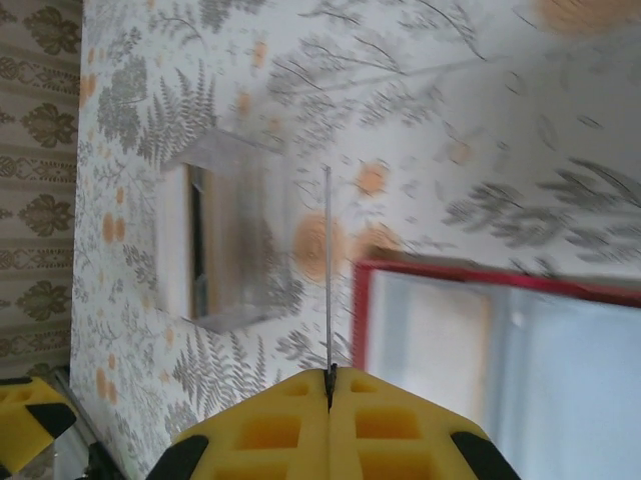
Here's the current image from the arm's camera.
depth reading for the surface at <487, 439>	0.060m
the surface at <395, 134> observed depth	0.195m
the surface at <100, 82> observed depth	0.493m
the surface at <622, 227> depth estimate	0.132m
viewer distance to the surface at <540, 434>	0.149m
camera depth of the surface at <404, 191>	0.192m
